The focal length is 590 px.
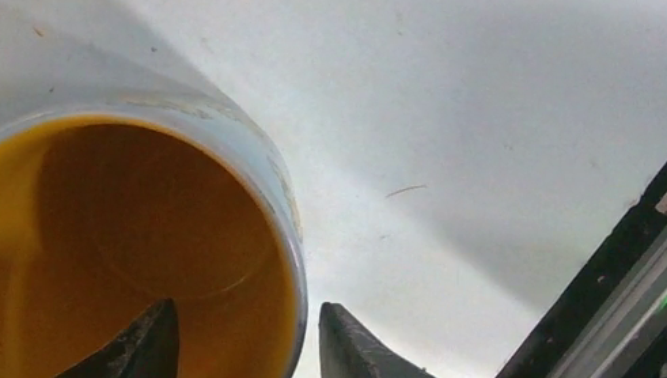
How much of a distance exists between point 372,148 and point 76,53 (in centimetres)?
11.7

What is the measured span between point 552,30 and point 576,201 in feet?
0.215

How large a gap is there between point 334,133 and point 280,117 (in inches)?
0.85

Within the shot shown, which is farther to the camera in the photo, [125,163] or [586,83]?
[586,83]

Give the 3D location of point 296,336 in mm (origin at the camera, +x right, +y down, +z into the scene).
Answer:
(-8, 31, 120)

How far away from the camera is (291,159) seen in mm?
228

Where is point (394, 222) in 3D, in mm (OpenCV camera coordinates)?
(23, 14, 237)

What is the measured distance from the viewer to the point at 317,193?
23.1 centimetres

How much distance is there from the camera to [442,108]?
230 mm

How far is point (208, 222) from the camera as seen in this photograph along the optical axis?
8.60 inches

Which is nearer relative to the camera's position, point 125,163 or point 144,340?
point 144,340

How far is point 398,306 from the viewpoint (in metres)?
0.244

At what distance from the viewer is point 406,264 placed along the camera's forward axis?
24.0 cm

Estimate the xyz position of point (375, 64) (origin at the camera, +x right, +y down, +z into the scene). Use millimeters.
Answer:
(15, -45, 225)

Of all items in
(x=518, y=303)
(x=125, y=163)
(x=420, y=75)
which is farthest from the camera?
(x=518, y=303)

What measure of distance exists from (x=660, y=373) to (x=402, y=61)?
16.7cm

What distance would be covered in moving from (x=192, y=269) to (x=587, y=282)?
0.167 meters

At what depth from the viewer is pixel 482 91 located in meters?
0.230

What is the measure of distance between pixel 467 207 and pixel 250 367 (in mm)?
123

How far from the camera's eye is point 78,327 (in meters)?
0.168

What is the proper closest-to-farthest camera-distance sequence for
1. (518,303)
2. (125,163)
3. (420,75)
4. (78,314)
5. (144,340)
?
(144,340)
(78,314)
(125,163)
(420,75)
(518,303)

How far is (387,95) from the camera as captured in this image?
22.7cm

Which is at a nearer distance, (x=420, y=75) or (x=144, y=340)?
(x=144, y=340)
